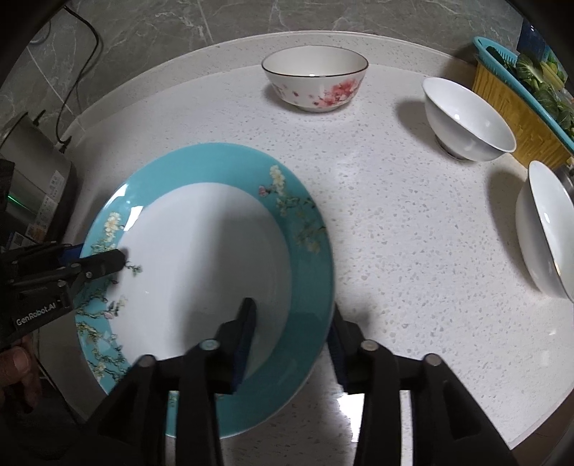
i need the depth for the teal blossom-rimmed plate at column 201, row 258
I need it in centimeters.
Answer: about 15.2 centimeters
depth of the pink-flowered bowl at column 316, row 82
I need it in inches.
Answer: about 7.0 inches
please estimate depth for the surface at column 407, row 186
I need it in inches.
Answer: about 7.3 inches
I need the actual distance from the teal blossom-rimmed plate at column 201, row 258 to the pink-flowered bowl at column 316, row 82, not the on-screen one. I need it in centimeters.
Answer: about 20.1 centimeters
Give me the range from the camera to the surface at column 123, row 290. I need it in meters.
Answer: about 0.142 meters
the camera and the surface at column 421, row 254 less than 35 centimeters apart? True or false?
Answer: true
